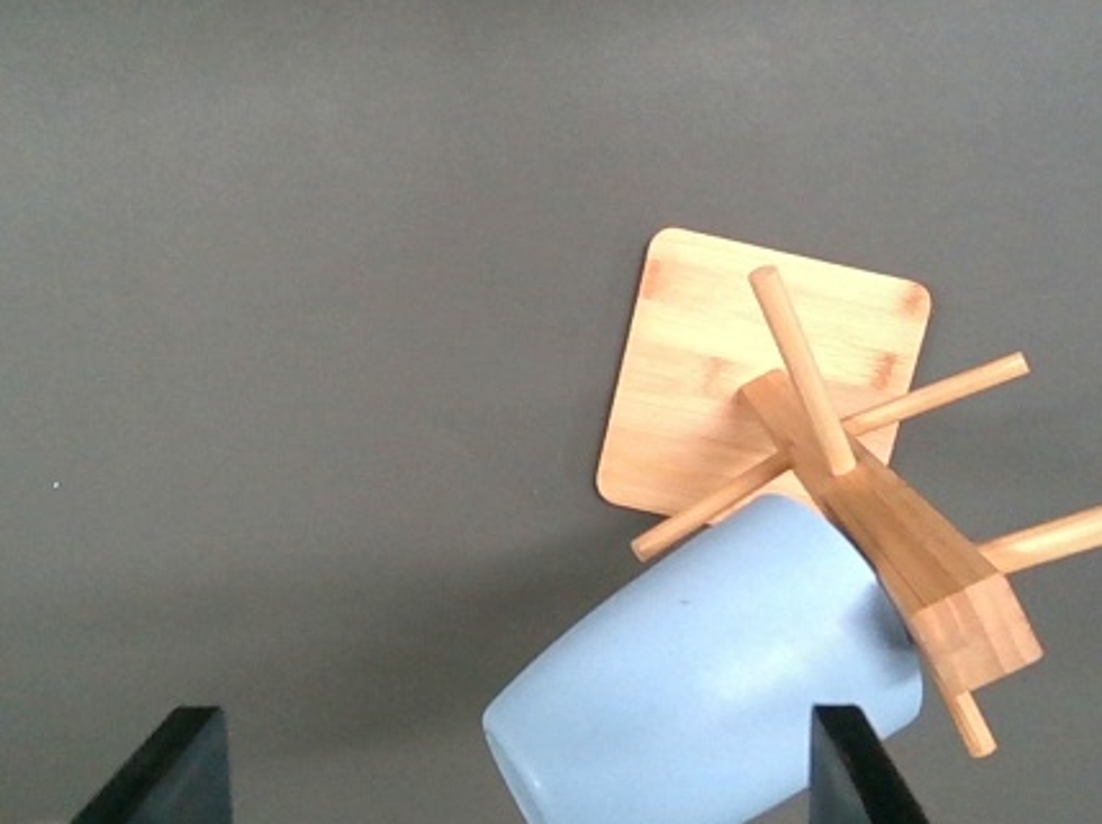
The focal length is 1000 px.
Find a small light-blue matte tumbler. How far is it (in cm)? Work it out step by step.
Position in the image: (651, 732)
Edge pixels: (520, 805), (878, 583)
Size in pixels = sqrt((878 - 520)**2 + (805 - 583)**2) = 421 px
True size ~ 11.1 cm
Distance = focal length * true size / size in pixels = 1000 * 11.1 / 421 = 26.4 cm
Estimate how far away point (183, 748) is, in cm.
13.6
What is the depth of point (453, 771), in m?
0.62
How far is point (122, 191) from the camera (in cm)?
57.0
